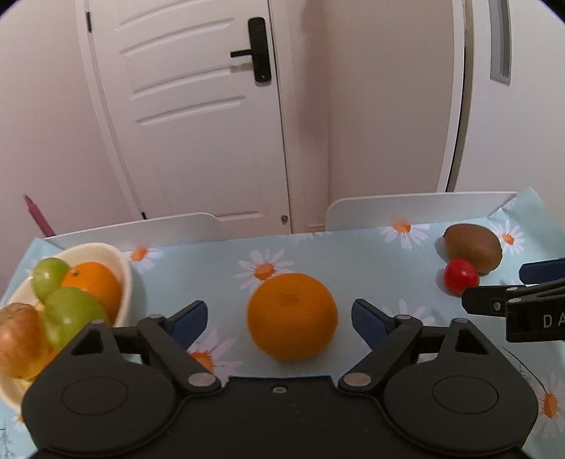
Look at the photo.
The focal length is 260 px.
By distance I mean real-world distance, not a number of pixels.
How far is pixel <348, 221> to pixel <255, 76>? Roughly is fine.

roughly 0.87 m

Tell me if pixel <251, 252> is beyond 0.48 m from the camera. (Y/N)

N.

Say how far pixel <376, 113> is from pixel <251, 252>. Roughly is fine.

Around 0.44 m.

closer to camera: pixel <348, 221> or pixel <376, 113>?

pixel <348, 221>

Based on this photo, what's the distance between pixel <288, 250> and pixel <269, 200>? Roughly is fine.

Straight line: 1.01 m.

